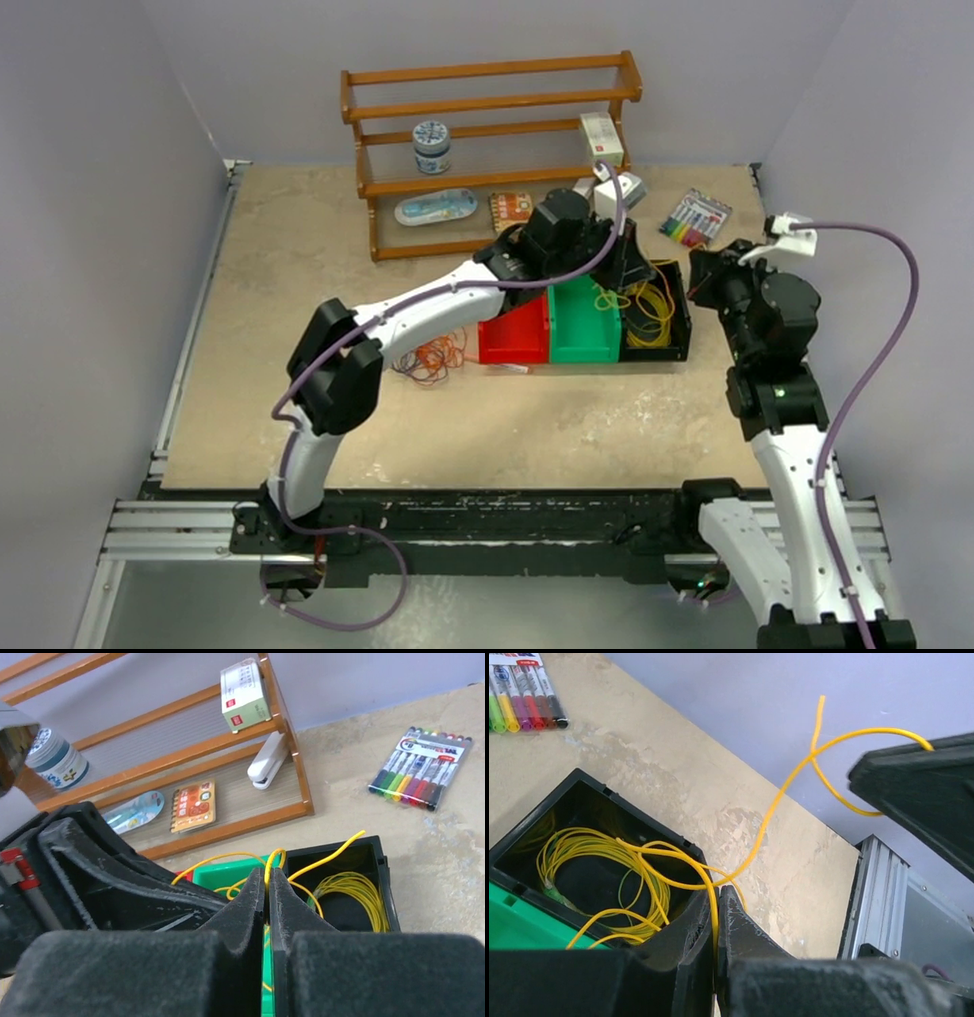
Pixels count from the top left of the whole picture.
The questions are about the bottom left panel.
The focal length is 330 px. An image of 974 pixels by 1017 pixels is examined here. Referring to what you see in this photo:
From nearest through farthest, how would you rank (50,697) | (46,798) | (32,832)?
(32,832) < (46,798) < (50,697)

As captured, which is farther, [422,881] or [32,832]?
[422,881]

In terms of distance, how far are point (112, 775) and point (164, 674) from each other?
18.9cm

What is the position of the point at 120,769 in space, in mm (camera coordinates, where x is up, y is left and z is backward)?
(100, 187, -523)

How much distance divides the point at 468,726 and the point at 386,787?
17.1cm

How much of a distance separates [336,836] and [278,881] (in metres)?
0.381

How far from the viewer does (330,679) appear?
0.552 metres

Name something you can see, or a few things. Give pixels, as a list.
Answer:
- yellow cable (364,896)

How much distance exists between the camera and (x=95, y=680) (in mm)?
559

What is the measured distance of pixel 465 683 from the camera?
0.535m

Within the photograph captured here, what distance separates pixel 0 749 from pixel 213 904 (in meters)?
0.127

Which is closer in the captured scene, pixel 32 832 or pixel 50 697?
pixel 32 832

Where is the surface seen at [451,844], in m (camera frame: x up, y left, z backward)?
(-0.012, -0.272, -0.405)

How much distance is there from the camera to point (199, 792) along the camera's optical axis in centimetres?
60.6

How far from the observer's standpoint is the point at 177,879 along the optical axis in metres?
0.207

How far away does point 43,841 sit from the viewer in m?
0.158

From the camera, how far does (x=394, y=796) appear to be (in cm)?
46.6

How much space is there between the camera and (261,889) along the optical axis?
4.42 inches
